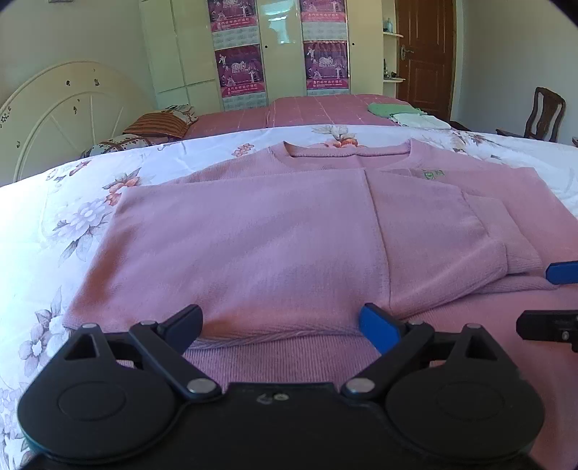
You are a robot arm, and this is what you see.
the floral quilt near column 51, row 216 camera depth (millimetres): 258
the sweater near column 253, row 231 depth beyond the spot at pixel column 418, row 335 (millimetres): 107
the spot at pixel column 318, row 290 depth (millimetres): 148
